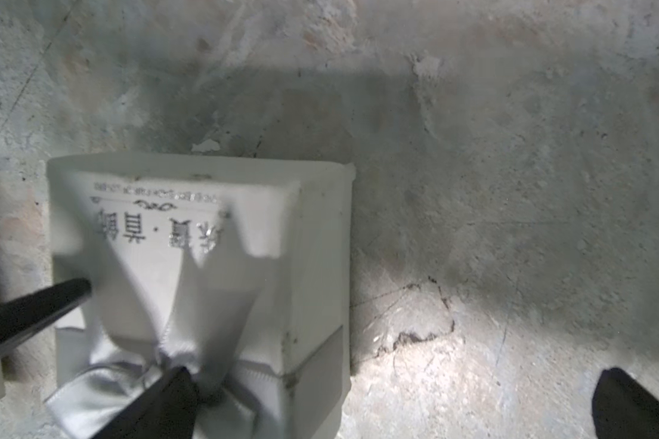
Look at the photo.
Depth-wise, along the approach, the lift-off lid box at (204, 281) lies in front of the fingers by 1.6 centimetres.
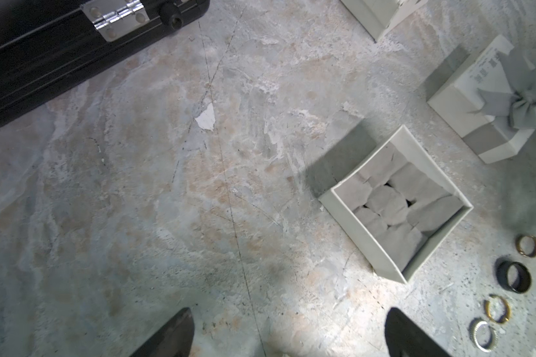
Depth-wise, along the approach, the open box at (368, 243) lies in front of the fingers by 5.1 centimetres.
